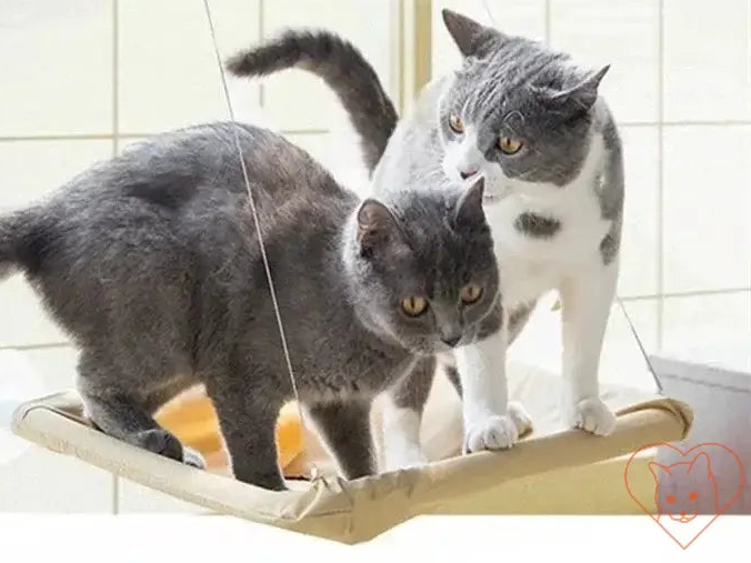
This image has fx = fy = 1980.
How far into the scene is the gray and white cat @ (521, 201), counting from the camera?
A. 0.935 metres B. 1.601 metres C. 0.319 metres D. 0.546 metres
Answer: B
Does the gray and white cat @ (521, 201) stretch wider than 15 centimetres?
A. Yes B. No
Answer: A
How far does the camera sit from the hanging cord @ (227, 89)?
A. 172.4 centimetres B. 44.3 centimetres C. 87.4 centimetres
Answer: A
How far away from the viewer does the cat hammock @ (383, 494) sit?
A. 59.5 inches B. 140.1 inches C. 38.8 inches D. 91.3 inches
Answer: A
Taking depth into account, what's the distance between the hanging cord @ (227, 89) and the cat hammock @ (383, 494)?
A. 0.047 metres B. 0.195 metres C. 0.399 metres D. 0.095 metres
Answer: C
